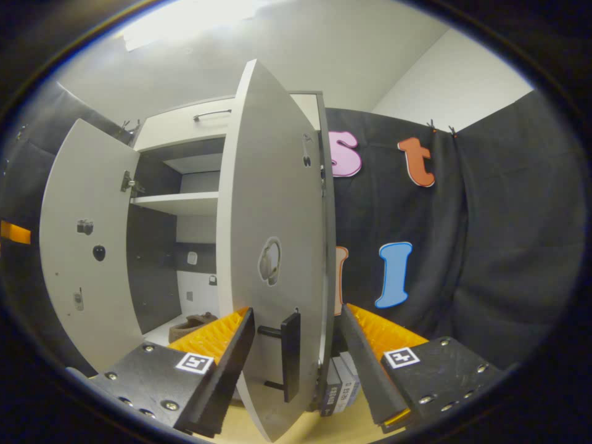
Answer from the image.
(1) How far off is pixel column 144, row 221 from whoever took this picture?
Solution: 44.1 cm
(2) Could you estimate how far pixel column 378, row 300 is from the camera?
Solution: 66.7 cm
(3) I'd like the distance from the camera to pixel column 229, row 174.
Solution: 14.2 cm
